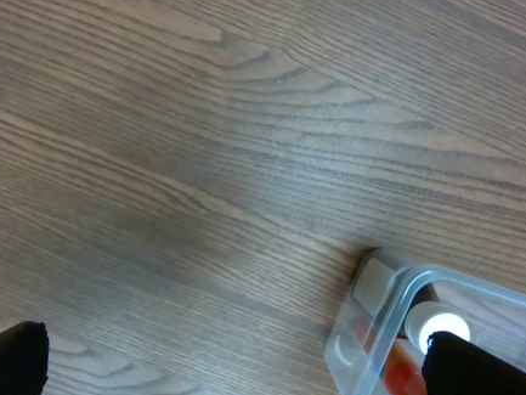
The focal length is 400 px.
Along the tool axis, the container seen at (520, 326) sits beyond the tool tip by 19 centimeters.
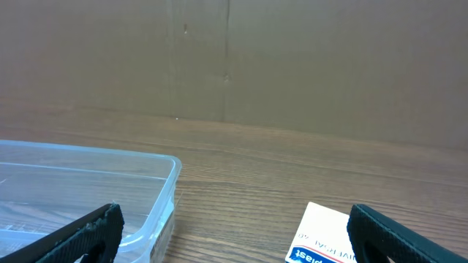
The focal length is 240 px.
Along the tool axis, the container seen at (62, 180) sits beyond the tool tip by 19 centimeters.
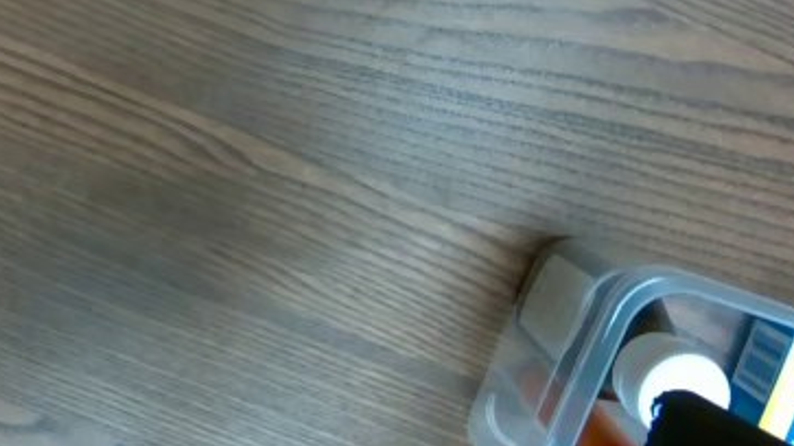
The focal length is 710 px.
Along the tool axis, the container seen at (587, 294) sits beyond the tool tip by 14 centimeters.
